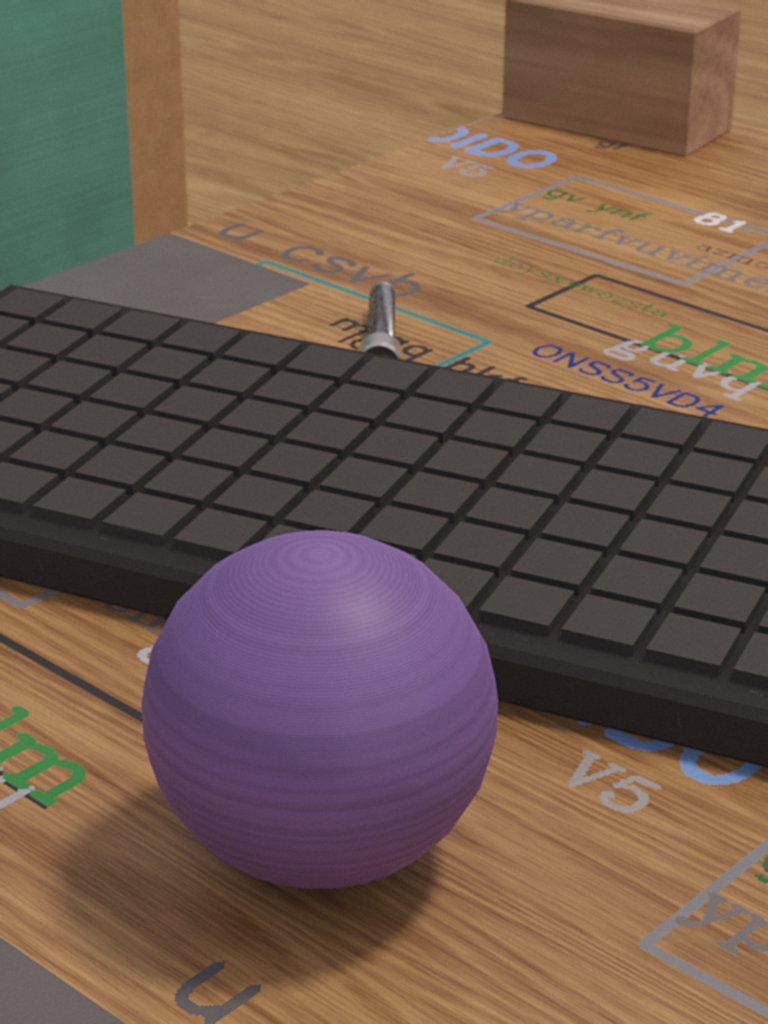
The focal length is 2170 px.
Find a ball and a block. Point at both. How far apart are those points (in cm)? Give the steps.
Ball: at (319, 709), depth ~ 37.4 cm
Block: at (623, 69), depth ~ 78.0 cm
Difference in the image plane ~ 21.7 cm
Depth difference = 78.0 - 37.4 = 40.6 cm
Straight-line distance = sqrt(difference in the image plane**2 + depth difference**2) = sqrt(21.7**2 + 40.6**2) = 46.0 cm
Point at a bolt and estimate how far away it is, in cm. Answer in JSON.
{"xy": [381, 322], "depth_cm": 62.5}
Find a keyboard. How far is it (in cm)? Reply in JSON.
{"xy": [416, 460], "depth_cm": 53.3}
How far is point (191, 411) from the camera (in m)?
0.557
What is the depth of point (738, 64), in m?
3.199
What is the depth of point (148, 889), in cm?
41.3
